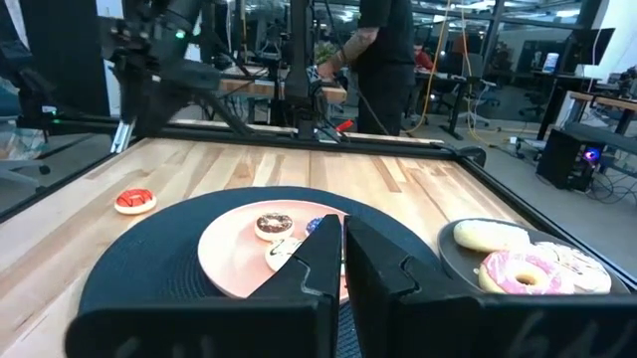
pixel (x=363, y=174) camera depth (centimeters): 65
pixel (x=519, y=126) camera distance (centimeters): 415
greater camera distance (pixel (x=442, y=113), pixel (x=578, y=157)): pixel (x=442, y=113)
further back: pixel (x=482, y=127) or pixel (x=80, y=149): pixel (x=482, y=127)
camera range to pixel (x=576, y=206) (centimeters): 262
